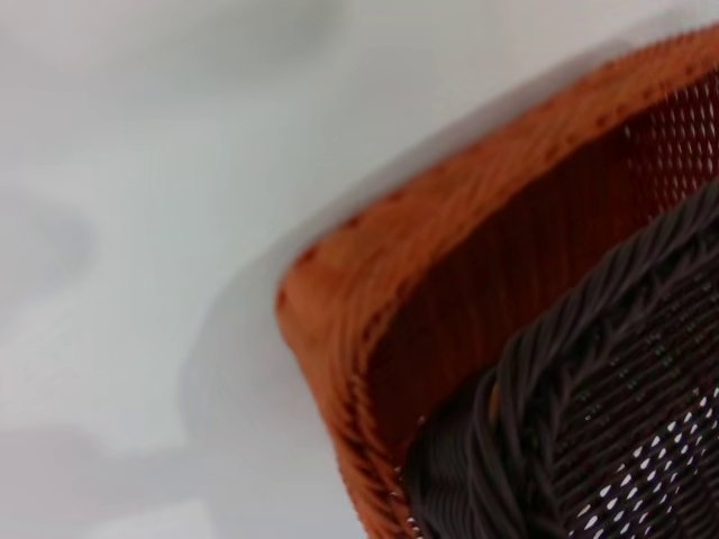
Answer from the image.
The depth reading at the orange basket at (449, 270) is 34.1 cm.
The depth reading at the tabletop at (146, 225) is 24.6 cm.
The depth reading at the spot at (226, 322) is 28.1 cm.
